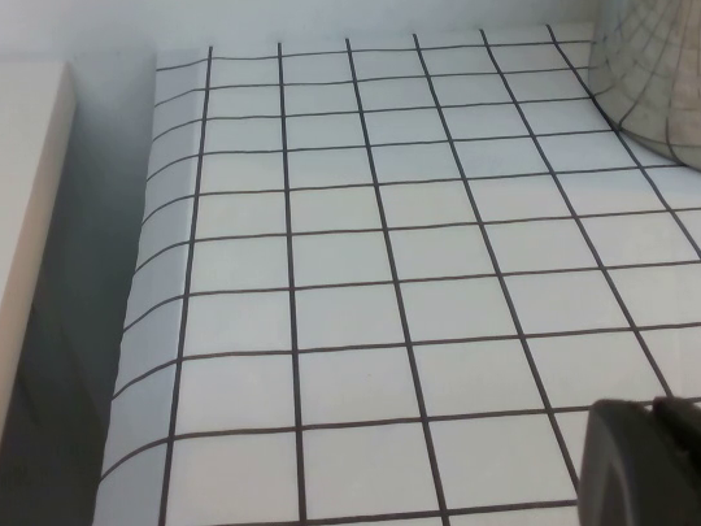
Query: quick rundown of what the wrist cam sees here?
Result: A white surface with a black grid pattern fills most of the view, and its left edge curves downward. A rounded, shiny grey object showing curved grid lines is cut off at the top right. A pale ledge runs along the left side, and a dark gripper part shows at the bottom right.
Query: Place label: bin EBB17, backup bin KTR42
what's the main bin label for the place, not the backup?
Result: EBB17
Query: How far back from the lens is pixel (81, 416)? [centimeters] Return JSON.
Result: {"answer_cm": 77.5}
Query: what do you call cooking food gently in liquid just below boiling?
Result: Simmering
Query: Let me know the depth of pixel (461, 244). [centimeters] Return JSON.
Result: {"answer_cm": 39.9}
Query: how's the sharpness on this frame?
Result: A bit soft and hazy
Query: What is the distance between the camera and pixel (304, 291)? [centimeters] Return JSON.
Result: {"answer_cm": 37.4}
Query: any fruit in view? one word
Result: No
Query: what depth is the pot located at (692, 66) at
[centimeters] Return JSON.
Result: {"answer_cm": 42.1}
